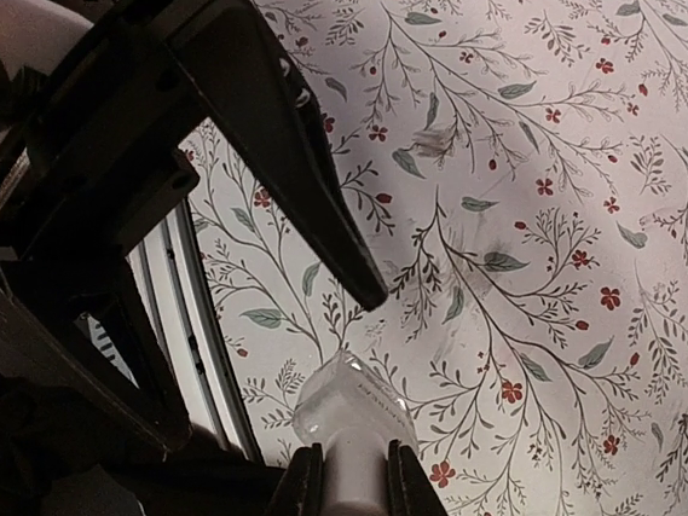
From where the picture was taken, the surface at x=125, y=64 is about 8.6 cm away.
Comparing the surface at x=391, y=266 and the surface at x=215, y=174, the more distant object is the surface at x=215, y=174.
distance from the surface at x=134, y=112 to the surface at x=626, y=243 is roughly 30.4 cm
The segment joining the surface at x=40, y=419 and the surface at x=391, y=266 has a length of 32.3 cm.
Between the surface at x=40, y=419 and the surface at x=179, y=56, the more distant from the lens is the surface at x=40, y=419.
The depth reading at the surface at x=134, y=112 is 9.4 cm.
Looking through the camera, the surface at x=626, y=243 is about 25.0 cm away.
